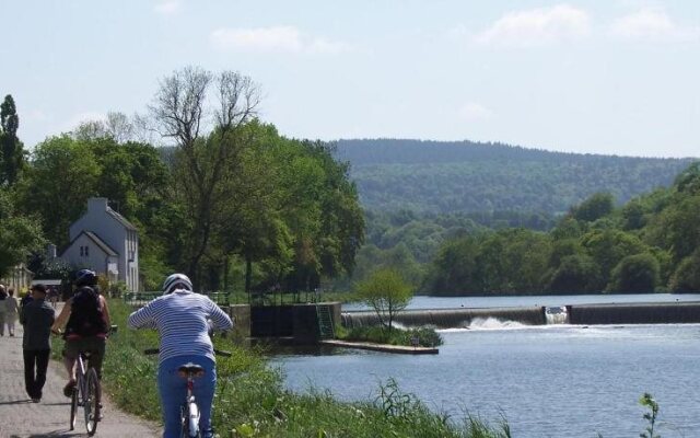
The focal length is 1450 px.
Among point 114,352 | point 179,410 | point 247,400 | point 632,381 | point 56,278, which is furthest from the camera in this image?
point 56,278

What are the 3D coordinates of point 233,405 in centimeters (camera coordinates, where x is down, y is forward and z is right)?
(207, 1608, -130)

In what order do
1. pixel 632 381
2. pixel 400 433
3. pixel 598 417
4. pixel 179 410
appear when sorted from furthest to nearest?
pixel 632 381, pixel 598 417, pixel 400 433, pixel 179 410

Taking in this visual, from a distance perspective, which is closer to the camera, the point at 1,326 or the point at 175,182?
the point at 1,326

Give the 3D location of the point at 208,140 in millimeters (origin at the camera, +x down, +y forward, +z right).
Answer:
(-3895, 72000, -7055)

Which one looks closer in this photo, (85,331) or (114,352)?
(85,331)

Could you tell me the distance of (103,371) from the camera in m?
22.3

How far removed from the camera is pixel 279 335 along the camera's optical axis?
71.0 m

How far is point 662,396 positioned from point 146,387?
79.3 ft

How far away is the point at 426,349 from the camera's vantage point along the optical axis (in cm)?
6247

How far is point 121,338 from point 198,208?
39.4 metres

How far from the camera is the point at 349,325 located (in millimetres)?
73625

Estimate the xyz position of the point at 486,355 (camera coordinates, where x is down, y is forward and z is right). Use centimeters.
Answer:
(560, 5947, 560)

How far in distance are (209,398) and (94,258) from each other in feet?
216

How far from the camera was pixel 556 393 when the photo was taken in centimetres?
4188

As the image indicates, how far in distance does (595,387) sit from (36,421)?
29.8m

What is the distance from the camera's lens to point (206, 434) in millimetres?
10969

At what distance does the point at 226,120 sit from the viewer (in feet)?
235

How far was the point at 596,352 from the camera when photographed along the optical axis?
59.9m

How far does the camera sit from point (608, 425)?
105 feet

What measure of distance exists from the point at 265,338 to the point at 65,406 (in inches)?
2031

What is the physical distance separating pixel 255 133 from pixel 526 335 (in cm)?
1788
